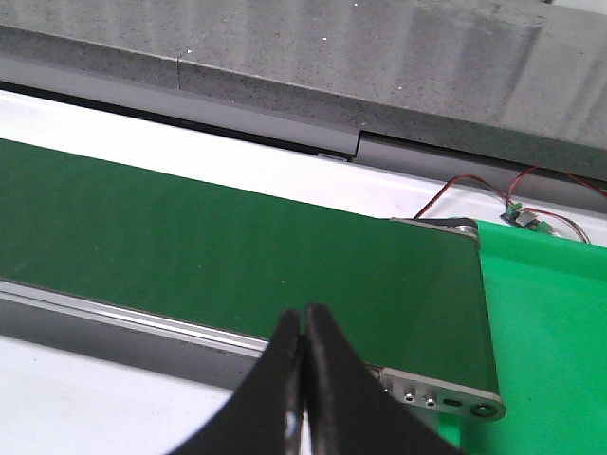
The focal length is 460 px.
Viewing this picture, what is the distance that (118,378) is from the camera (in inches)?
13.81

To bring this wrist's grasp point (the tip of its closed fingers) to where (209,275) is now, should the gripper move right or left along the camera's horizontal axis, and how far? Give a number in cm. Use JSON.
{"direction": "left", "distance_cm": 7.3}

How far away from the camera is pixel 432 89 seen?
1.826 feet

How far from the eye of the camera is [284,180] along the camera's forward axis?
546 mm

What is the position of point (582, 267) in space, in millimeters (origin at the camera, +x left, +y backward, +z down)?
(-276, -469, 50)

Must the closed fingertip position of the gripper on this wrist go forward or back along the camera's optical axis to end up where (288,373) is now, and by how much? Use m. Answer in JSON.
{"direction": "back", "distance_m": 0.034}

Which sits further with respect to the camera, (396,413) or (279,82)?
(279,82)

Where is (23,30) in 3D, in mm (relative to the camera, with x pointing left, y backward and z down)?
(330, -543, -217)

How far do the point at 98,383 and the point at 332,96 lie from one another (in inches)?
14.24

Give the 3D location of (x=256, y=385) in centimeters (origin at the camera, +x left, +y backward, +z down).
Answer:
(0.9, -7.9, 2.8)

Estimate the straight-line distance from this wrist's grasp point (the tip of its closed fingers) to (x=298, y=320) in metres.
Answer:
0.015

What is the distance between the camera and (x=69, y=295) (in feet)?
1.052

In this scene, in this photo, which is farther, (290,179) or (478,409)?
(290,179)

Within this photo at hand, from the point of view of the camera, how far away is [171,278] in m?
0.339

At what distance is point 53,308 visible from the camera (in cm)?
32.4

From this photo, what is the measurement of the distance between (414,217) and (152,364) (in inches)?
11.86

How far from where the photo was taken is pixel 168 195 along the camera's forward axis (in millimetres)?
404

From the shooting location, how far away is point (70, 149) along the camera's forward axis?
0.550m

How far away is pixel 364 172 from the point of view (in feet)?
1.883

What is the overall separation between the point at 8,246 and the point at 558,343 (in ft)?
1.483

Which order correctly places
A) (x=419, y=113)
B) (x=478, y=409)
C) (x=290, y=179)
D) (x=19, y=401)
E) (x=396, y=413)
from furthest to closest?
(x=290, y=179) → (x=419, y=113) → (x=19, y=401) → (x=478, y=409) → (x=396, y=413)

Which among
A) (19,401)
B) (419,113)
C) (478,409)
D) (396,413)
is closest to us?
(396,413)

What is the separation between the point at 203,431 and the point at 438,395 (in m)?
0.266

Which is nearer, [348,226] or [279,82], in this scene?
[348,226]

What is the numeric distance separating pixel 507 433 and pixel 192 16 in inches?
23.78

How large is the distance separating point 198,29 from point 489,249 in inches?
17.59

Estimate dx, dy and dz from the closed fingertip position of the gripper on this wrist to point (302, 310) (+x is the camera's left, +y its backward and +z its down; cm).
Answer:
(0.4, -21.4, 3.4)
